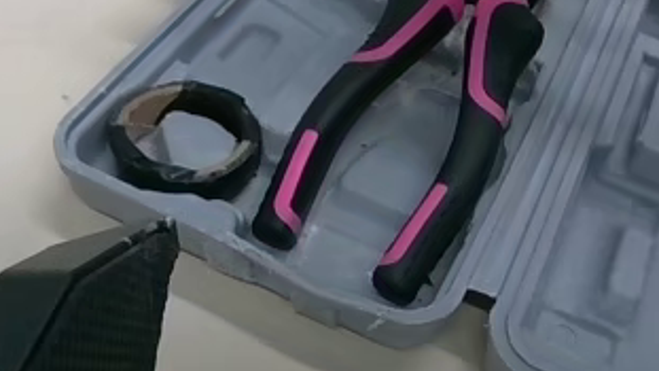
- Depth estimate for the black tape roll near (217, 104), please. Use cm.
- Estimated at 24.7 cm.
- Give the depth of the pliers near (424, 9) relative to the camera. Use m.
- The depth is 0.255 m.
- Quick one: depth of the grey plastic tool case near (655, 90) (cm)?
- Looks like 27.8 cm.
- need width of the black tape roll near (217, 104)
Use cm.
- Looks like 4.3 cm.
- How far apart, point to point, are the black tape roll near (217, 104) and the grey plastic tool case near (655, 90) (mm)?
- They're about 143 mm apart.
